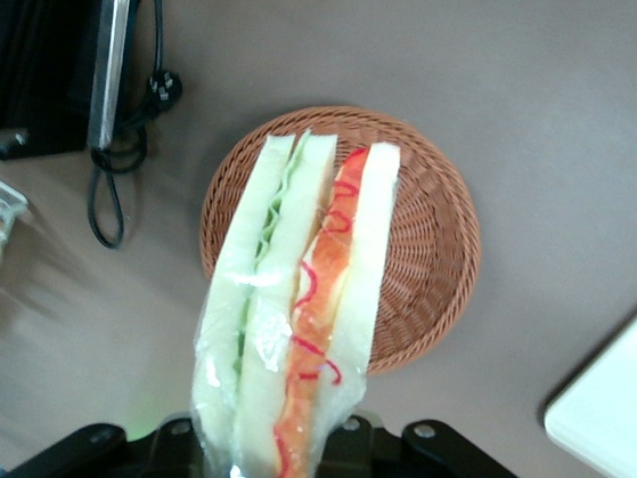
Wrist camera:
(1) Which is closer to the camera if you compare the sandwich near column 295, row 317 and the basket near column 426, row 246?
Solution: the sandwich
